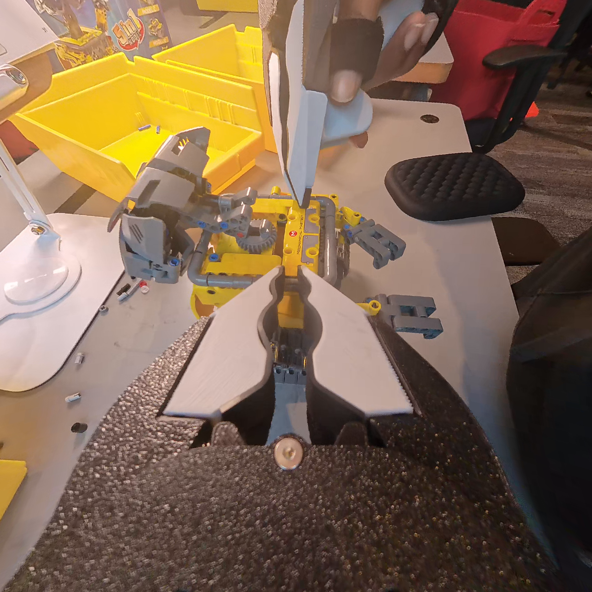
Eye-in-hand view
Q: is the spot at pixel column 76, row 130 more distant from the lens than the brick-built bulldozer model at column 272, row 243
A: Yep.
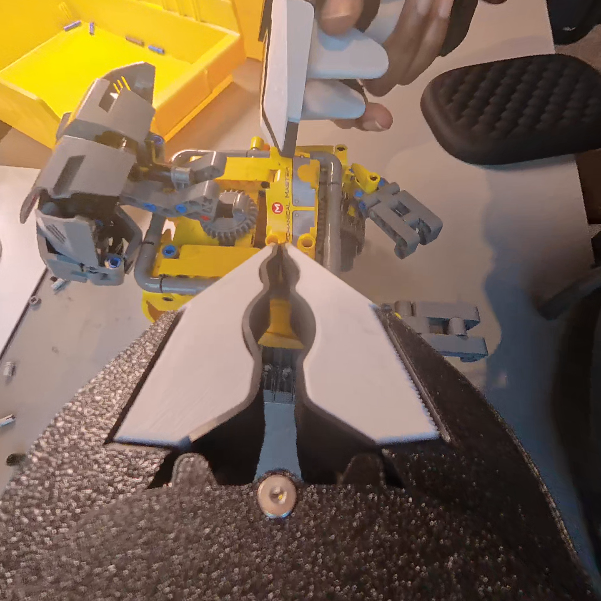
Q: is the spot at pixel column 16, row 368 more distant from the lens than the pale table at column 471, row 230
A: Nope.
